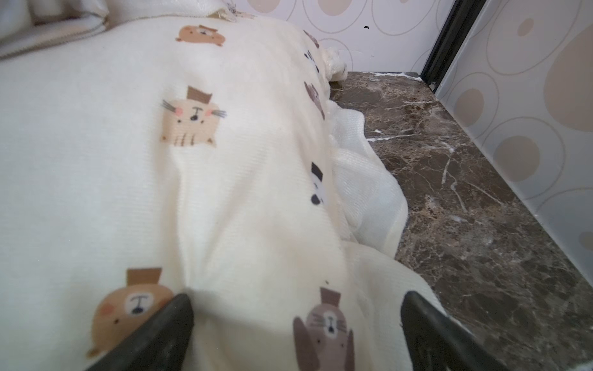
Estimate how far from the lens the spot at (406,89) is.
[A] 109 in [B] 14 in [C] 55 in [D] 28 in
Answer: B
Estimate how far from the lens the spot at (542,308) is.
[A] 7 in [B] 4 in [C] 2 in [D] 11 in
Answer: A
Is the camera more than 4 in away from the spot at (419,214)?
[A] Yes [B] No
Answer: A
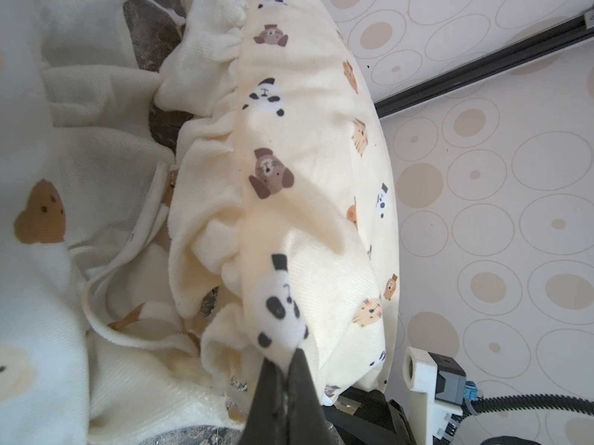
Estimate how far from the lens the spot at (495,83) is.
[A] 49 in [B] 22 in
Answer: B
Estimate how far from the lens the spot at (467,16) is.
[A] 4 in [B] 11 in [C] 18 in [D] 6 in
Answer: C
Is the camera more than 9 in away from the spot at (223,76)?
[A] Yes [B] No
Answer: B
